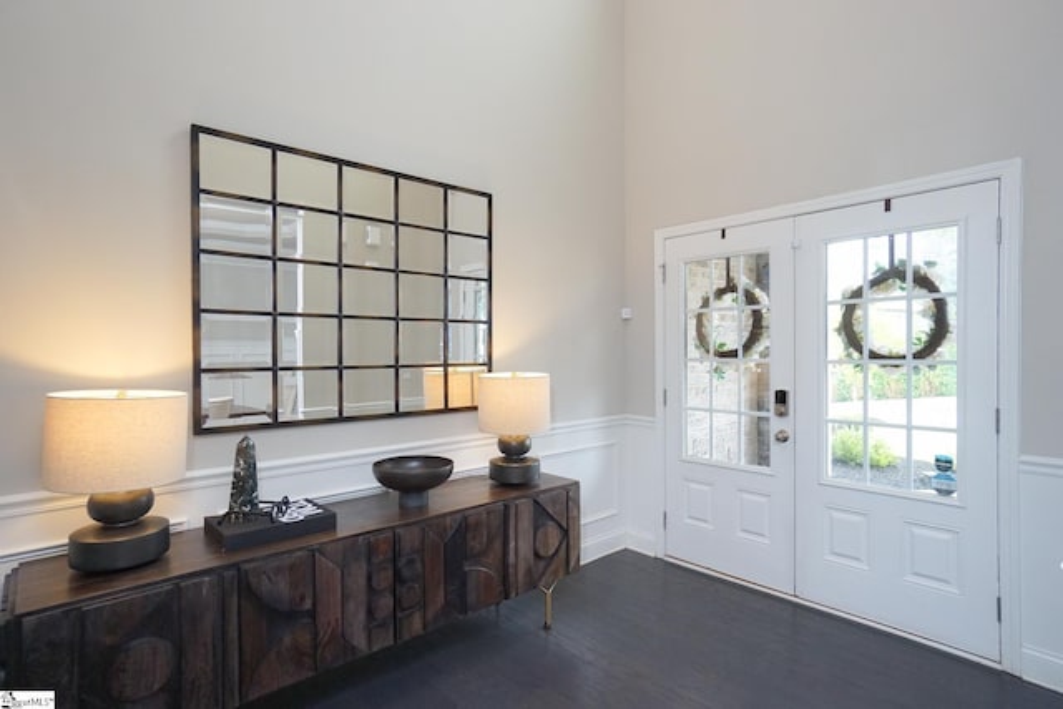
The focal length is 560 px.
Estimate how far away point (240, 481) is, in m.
2.105
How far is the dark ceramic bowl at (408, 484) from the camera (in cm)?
244.9
